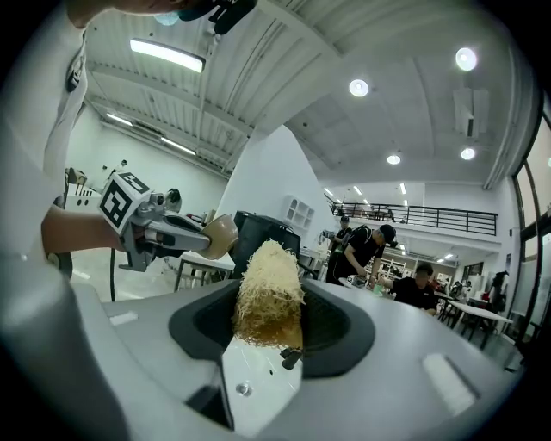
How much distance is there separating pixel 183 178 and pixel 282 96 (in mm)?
4416

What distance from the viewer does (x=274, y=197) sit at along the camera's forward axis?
3106 millimetres

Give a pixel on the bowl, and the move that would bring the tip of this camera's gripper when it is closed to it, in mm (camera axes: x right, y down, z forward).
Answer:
(219, 234), offset (-88, -19, 124)

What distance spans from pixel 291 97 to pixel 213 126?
2.121 meters

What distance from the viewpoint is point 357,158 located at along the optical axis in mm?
5614

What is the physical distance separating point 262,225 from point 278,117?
1.527 meters

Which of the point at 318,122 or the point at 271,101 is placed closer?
the point at 271,101

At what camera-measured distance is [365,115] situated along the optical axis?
11.288 feet

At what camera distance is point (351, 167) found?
6.119 meters

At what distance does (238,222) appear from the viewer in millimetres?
2050

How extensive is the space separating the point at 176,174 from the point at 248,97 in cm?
397.3

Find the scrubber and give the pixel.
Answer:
(269, 295)

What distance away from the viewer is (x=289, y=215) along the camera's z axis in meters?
3.233

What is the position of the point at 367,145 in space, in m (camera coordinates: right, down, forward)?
(4.295, -3.163, 4.656)

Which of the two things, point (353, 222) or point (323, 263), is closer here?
point (323, 263)

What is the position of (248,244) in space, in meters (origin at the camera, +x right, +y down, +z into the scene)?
(-0.285, 0.343, 1.573)

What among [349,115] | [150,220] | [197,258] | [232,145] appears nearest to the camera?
[150,220]

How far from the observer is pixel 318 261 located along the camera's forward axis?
396.9 centimetres

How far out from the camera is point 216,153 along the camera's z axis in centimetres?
354.5
